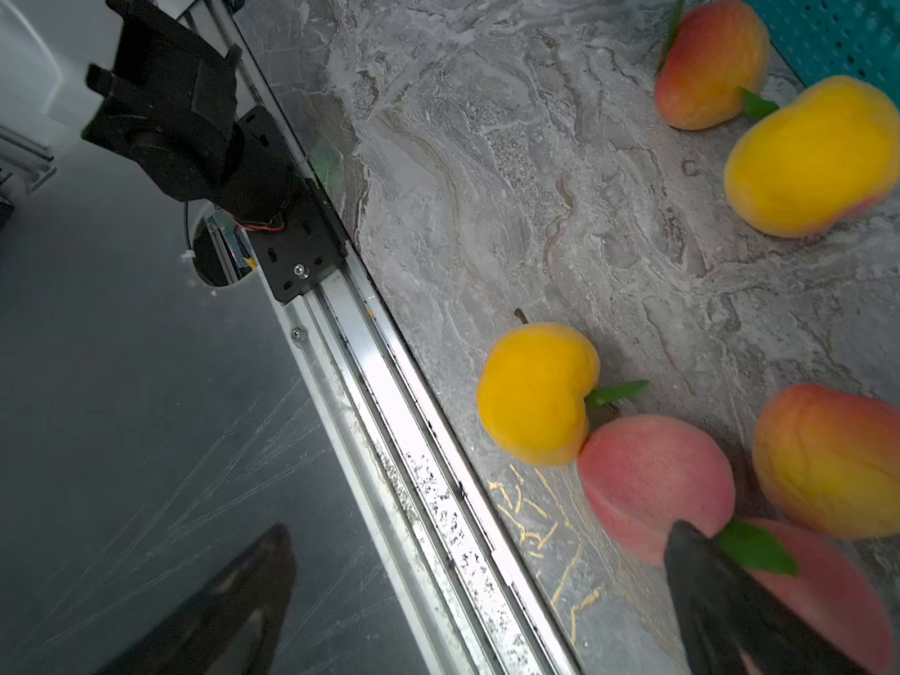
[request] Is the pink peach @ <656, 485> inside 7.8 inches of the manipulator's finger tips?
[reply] Yes.
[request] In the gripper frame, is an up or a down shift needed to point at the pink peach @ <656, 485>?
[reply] Down.
